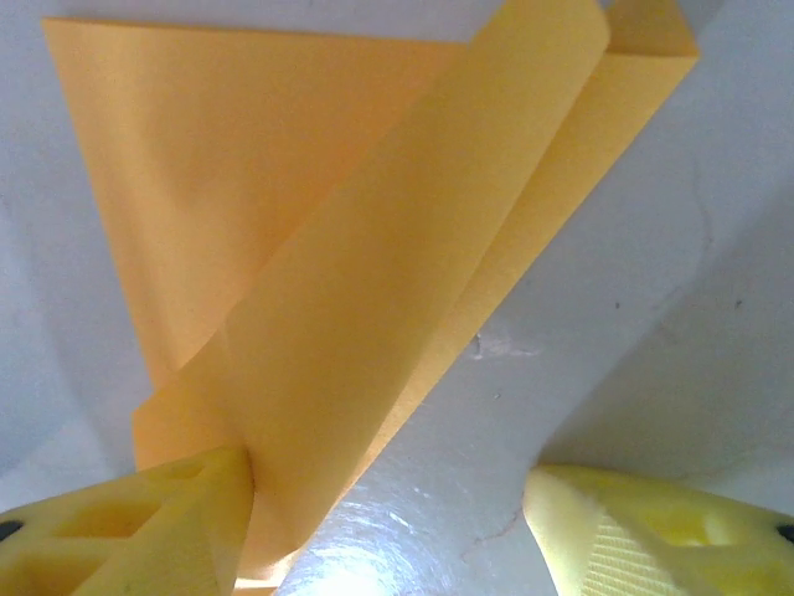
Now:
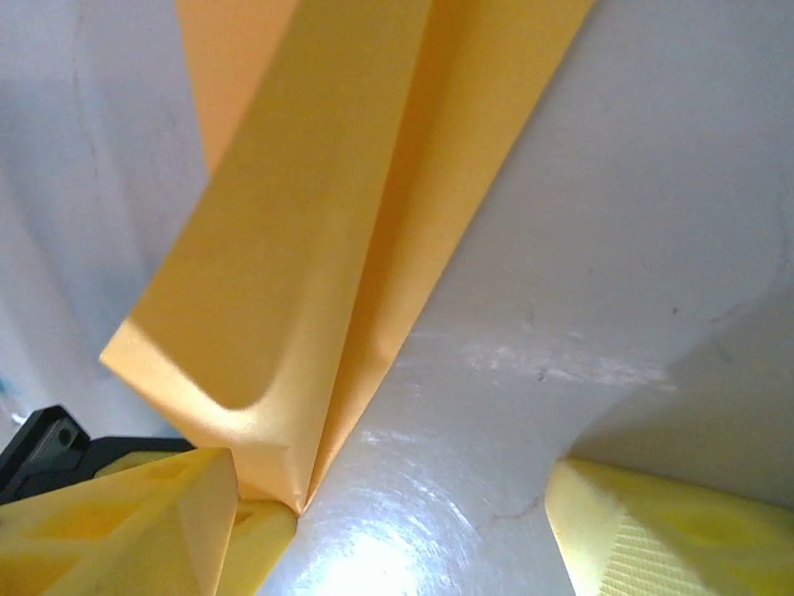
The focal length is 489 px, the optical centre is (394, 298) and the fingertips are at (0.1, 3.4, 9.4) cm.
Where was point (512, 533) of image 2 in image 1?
[497, 551]
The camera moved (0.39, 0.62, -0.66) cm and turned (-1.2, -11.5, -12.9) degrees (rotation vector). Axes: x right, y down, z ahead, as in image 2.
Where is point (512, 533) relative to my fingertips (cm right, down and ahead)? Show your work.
Match in image 1: (497, 551)
Lens distortion: small
With the camera's turn undone = (497, 551) rotated by (1.2, 11.5, 12.9) degrees = (540, 580)
Shift in y = 580 - 533 = 47 px
Pixels from centre = 580 - 298 = 282 px
Depth = (focal length * move down - pixels from centre * move ahead) / shift = (489 * 0.62 - 282 * (-0.66)) / 47 = (303.18 - (-186.12)) / 47 = 489.3 / 47 = 10.4 cm
Right of the camera = (x - centre x) * depth / focal length = (512 - 394) * 10.4 / 489 = 2.5 cm
Down from the camera = (y - centre y) * depth / focal length = (533 - 298) * 10.4 / 489 = 5.0 cm
From the fingertips = (right, down, depth) - fingertips = (2.5, 5.0, 10.4) - (0.1, 3.4, 9.4) = (2.4, 1.6, 1.0) cm
If I closed now, would that point be between the fingertips? no
